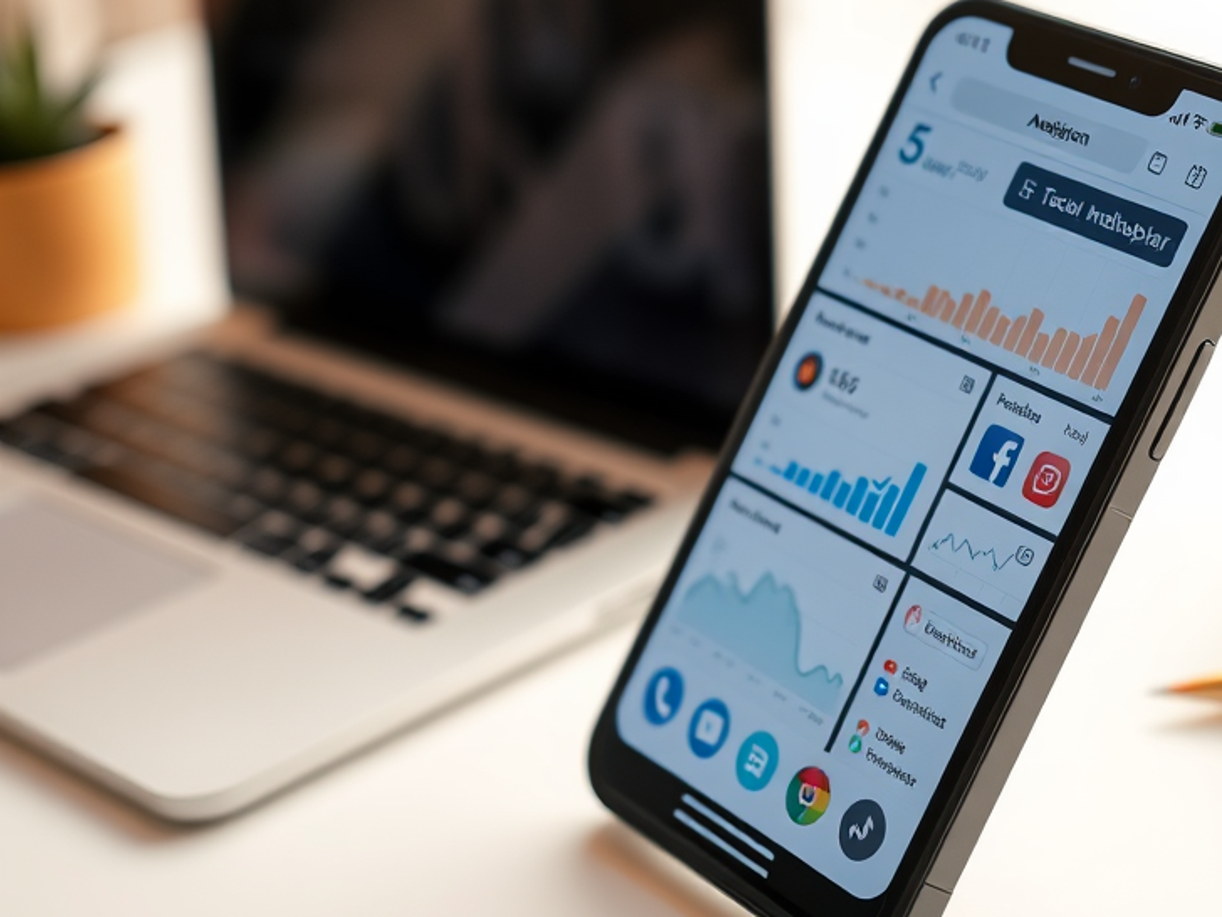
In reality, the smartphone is 6 cm wide.
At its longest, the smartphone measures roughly 14 cm.
